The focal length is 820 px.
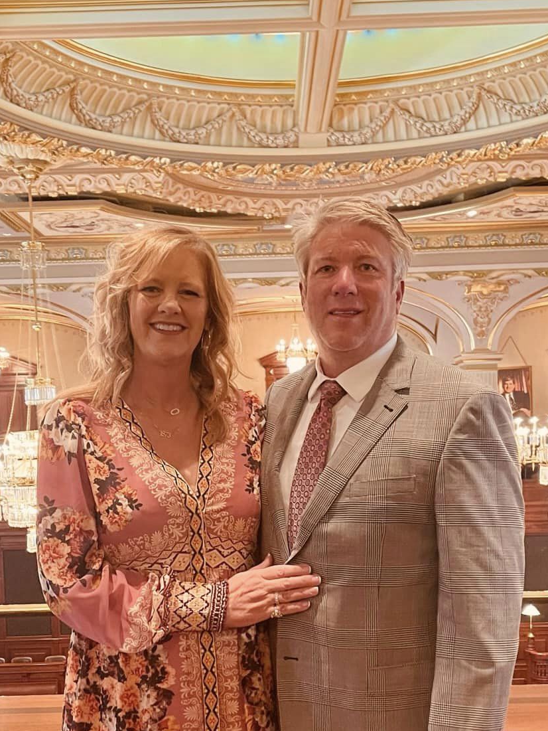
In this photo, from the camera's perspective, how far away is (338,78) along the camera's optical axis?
5438 millimetres

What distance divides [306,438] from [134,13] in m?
3.38

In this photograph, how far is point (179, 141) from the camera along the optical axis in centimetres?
620

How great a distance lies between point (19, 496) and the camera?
566 centimetres

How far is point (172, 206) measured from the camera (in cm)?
850

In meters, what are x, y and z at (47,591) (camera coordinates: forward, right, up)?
(1.45, -0.41, -0.41)

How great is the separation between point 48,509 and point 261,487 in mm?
397

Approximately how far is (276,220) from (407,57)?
108 inches

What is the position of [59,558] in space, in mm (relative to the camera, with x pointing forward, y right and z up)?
(1447, -388, -349)

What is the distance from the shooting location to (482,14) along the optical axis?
4.36 meters

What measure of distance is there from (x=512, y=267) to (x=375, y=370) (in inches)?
348

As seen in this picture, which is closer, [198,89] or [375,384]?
[375,384]

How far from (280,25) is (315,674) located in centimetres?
377

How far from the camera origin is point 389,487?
1.43m

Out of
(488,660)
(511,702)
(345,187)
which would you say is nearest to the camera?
(488,660)

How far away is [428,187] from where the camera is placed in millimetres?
7386

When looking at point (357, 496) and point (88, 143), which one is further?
point (88, 143)

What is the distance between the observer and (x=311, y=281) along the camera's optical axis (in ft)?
5.13

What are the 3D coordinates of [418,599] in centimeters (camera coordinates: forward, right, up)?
(142, 26, -42)

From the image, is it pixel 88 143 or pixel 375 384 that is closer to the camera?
pixel 375 384

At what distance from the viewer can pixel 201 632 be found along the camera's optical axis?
4.75 ft

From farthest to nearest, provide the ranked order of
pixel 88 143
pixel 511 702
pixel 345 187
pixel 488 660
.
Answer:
1. pixel 345 187
2. pixel 88 143
3. pixel 511 702
4. pixel 488 660

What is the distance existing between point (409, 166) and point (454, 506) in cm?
531
